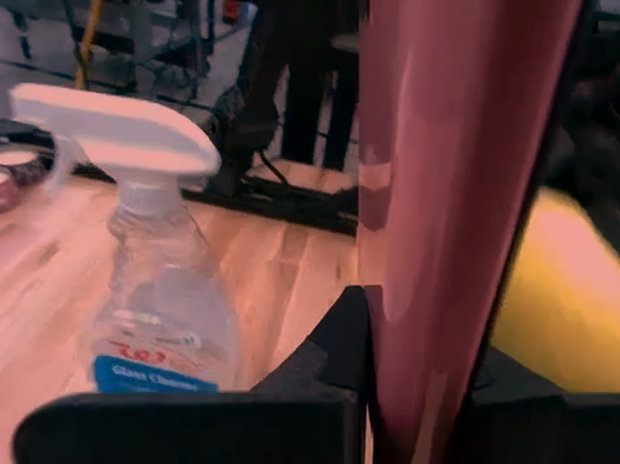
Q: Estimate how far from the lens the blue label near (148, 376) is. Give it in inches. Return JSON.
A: {"estimate_in": 12.3}
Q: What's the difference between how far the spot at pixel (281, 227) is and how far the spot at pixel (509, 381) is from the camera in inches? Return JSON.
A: {"estimate_in": 22.0}
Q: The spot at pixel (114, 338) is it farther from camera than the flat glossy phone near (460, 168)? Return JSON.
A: {"estimate": true}
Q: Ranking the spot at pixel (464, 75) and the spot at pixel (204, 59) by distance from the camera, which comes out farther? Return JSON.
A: {"estimate": "spot at pixel (204, 59)"}
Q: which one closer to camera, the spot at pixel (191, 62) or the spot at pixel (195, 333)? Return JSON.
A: {"estimate": "spot at pixel (195, 333)"}
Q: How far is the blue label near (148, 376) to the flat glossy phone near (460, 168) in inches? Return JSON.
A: {"estimate_in": 12.5}
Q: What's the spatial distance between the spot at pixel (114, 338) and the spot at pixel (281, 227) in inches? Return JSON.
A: {"estimate_in": 13.7}
